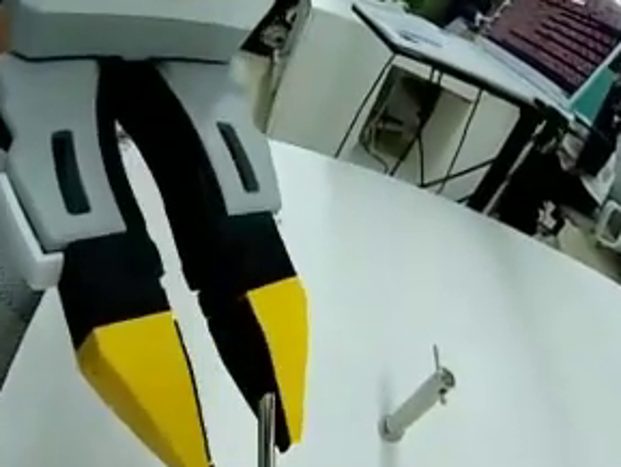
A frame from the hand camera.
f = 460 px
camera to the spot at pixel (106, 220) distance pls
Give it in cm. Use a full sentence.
The range from the camera to the spot at pixel (106, 220) is 10.4 centimetres.
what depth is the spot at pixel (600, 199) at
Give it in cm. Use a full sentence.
The spot at pixel (600, 199) appears at a camera distance of 199.3 centimetres.
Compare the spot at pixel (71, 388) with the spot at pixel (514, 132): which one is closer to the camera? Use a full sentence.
Between the spot at pixel (514, 132) and the spot at pixel (71, 388), the nearer to the camera turns out to be the spot at pixel (71, 388).
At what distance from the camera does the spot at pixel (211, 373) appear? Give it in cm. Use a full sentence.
The distance from the camera to the spot at pixel (211, 373) is 25.3 centimetres.
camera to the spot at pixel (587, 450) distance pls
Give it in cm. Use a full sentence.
Looking through the camera, the spot at pixel (587, 450) is about 32.5 centimetres away.
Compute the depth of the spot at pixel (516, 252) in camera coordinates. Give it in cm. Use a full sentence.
The depth of the spot at pixel (516, 252) is 54.4 centimetres.
